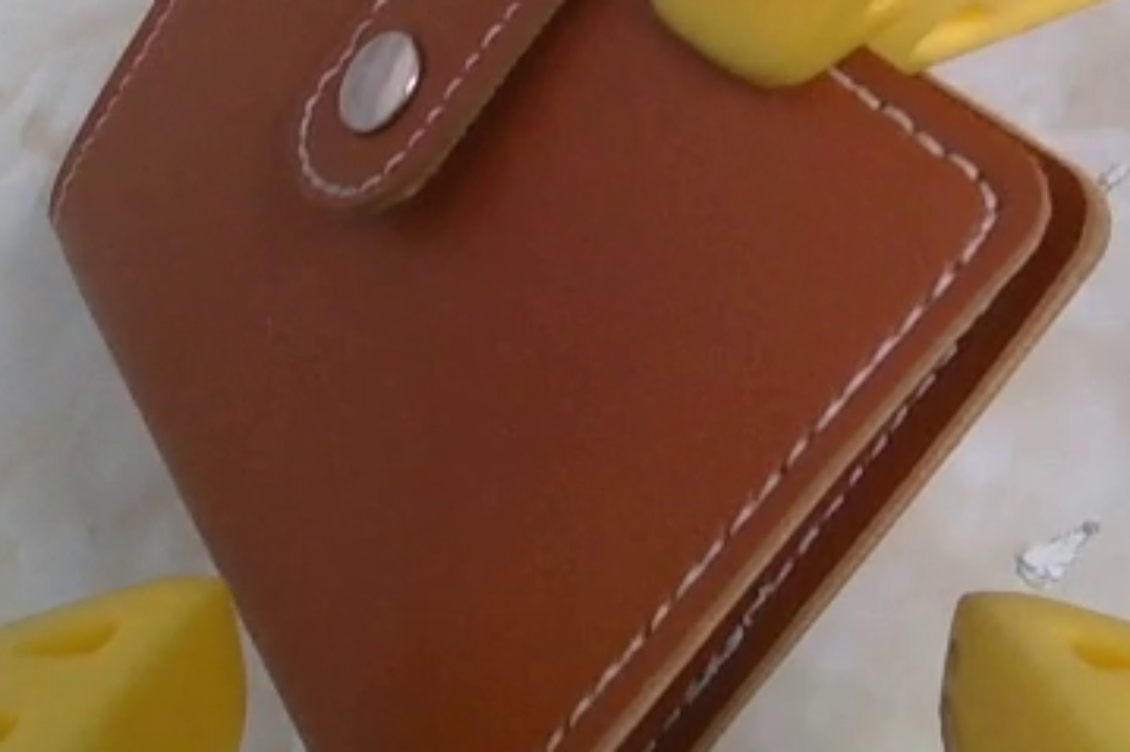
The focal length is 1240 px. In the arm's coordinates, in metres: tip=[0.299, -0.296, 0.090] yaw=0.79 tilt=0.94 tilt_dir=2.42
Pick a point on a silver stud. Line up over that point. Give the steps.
Silver stud: pixel (376, 89)
Going straight down, the gripper lands at: (594, 648)
Gap right in the picture ≈ -0.019 m
Gap up in the picture ≈ 0.045 m
Picture right, in the arm's axes = (cos(yaw), sin(yaw)) = (cos(0.79), sin(0.79)) = (0.704, 0.710)
Picture up, in the arm's axes = (-sin(yaw), cos(yaw)) = (-0.710, 0.704)
Move = gap right * picture right + gap up * picture up = -0.019 * (0.704, 0.710) + 0.045 * (-0.710, 0.704) = (-0.045, 0.018) m
Goal = tip + move = (0.299, -0.296) + (-0.045, 0.018) = (0.254, -0.278) m
Distance to move = sqrt((-0.045)^2 + 0.018^2) = 0.048 m
Lined up before the move (within 0.02 m)? 0.048 >= 0.02, so no
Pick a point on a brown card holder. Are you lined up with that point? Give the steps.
Brown card holder: pixel (546, 344)
Going straight down, the gripper lands at: (594, 648)
Gap right in the picture ≈ -0.004 m
Gap up in the picture ≈ 0.023 m
Picture right, in the arm's axes = (cos(yaw), sin(yaw)) = (cos(0.79), sin(0.79)) = (0.704, 0.710)
Picture up, in the arm's axes = (-sin(yaw), cos(yaw)) = (-0.710, 0.704)
Move = gap right * picture right + gap up * picture up = -0.004 * (0.704, 0.710) + 0.023 * (-0.710, 0.704) = (-0.019, 0.013) m
Goal = tip + move = (0.299, -0.296) + (-0.019, 0.013) = (0.280, -0.283) m
Distance to move = sqrt((-0.019)^2 + 0.013^2) = 0.023 m
Lined up (within 0.02 m)? 0.023 >= 0.02, so no
